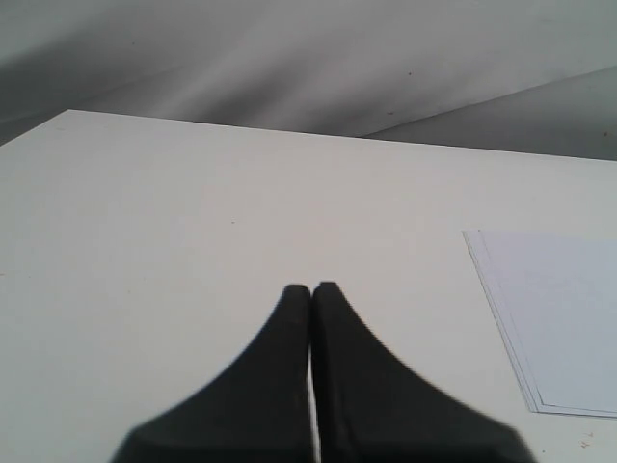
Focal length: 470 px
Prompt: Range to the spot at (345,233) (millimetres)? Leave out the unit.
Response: 484

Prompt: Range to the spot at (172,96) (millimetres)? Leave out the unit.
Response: 813

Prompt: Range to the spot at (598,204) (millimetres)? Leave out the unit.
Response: 553

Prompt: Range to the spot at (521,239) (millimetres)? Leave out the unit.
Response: 485

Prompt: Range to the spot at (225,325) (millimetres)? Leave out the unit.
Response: 370

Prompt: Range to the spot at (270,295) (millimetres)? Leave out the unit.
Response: 400

